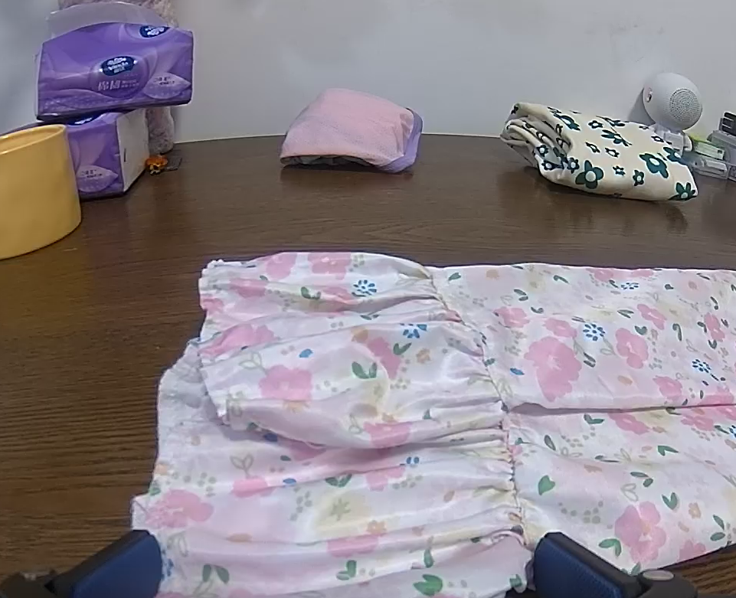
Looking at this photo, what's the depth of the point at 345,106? About 0.537 metres.
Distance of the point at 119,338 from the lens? About 0.250 metres.
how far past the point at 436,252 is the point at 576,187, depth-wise About 0.140 metres.
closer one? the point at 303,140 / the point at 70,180 The point at 70,180.
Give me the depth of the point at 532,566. About 0.129 metres.
